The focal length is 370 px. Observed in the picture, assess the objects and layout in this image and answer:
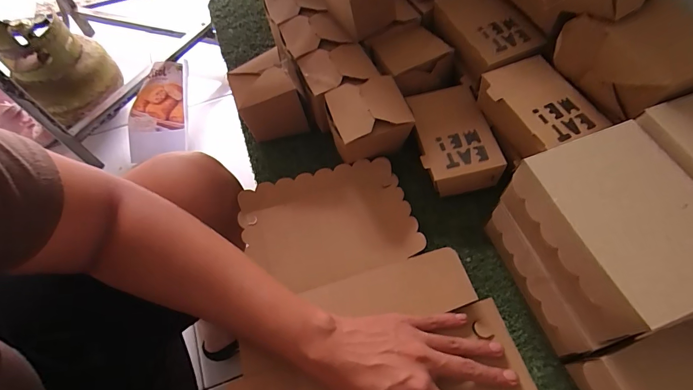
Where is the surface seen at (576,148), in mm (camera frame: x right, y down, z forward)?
(214, -43, 348)

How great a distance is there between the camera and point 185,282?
35.0 centimetres

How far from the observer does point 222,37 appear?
0.699 meters

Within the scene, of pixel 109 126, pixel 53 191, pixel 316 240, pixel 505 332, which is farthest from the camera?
pixel 109 126

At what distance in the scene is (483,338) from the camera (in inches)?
16.17

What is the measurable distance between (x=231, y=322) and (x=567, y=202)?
327 mm

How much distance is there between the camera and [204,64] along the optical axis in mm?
1281

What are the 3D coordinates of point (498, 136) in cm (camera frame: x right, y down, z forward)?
(19.8, -7.6, 48.5)

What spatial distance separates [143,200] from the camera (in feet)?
1.168

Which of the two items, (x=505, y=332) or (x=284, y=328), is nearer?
(x=284, y=328)

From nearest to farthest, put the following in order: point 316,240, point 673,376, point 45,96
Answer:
point 673,376 < point 316,240 < point 45,96

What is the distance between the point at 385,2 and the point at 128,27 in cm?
116.5

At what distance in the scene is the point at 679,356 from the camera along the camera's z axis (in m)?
0.331

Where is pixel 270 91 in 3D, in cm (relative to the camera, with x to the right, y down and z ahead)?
(-9.9, -13.4, 48.2)

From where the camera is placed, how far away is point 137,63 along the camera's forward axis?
1.394 metres

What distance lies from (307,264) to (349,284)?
0.190 feet

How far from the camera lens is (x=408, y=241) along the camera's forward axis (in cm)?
46.7

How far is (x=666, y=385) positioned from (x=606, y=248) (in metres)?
0.141

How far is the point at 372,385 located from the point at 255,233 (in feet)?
0.754

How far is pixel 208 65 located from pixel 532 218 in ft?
4.037

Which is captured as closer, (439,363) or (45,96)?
(439,363)

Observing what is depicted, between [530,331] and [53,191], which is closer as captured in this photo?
[53,191]

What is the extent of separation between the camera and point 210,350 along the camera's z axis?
2.534 ft
